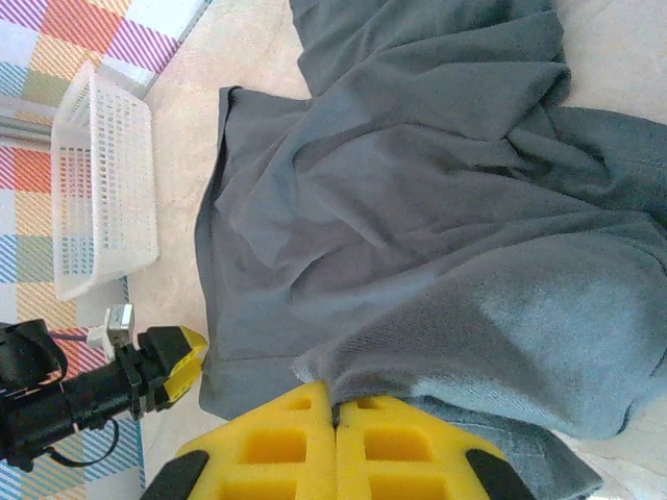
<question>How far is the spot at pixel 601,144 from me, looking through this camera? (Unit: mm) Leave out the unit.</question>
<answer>220</answer>
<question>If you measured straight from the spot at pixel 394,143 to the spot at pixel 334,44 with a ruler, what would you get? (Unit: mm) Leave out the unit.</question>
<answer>144</answer>
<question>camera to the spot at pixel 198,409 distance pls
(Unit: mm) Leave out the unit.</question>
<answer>559</answer>
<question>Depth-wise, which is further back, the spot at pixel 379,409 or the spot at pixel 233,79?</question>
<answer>spot at pixel 233,79</answer>
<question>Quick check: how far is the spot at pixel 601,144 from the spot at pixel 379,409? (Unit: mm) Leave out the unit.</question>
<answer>218</answer>
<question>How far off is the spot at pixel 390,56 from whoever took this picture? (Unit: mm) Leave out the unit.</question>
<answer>276</answer>
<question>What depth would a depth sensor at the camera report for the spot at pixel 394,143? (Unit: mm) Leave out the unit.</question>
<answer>292</answer>
